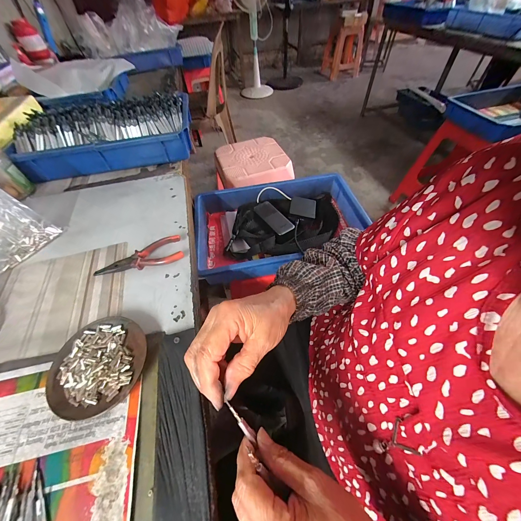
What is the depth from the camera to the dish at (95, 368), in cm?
28.5
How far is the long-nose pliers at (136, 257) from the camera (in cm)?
38.6
